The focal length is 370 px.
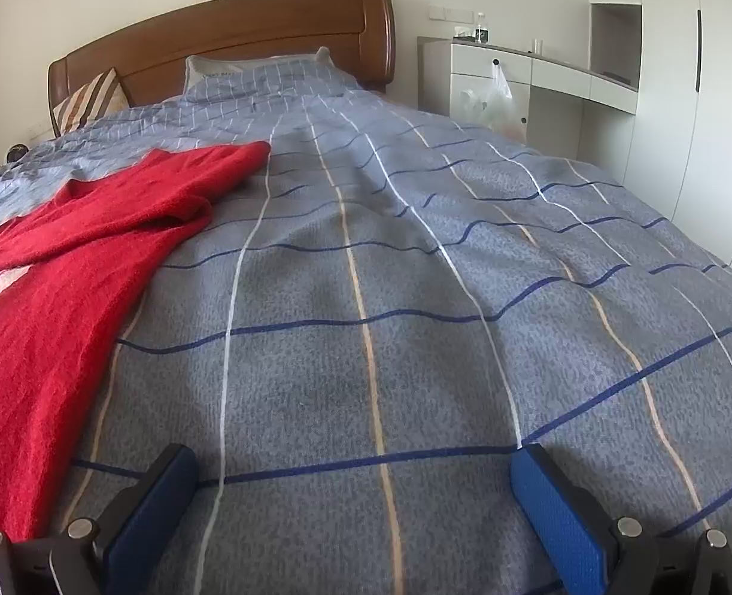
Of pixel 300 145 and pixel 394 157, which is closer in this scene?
pixel 394 157

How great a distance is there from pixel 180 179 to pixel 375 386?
26.1 cm

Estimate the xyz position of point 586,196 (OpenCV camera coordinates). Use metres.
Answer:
(0.147, -0.072, 0.209)

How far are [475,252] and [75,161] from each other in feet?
3.207

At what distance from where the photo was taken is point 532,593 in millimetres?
55

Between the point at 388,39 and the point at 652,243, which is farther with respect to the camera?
the point at 388,39

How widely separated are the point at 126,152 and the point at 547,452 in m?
0.796

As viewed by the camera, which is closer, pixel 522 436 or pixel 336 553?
pixel 336 553

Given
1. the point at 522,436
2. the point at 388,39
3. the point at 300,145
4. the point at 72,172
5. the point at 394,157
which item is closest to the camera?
the point at 522,436

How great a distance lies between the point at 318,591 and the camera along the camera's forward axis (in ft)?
0.182

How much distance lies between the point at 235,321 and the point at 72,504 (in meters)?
0.085

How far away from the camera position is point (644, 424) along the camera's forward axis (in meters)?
0.079

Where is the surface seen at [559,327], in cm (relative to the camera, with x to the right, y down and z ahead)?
(6.9, 0.9, 11.9)

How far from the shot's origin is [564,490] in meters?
0.065

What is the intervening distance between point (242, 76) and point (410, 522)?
1599mm

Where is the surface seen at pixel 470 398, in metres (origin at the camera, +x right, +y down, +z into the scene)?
(0.030, 0.029, 0.101)

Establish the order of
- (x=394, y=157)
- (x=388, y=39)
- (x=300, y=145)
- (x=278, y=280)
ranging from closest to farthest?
(x=278, y=280), (x=394, y=157), (x=300, y=145), (x=388, y=39)

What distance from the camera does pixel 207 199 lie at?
0.221 metres

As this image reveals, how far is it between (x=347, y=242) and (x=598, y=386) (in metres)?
0.125

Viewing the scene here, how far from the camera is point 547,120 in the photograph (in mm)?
1951

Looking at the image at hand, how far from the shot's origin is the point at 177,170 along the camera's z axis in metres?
0.300

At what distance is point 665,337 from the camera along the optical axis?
0.098 m

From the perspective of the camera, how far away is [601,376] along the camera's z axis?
0.098 meters
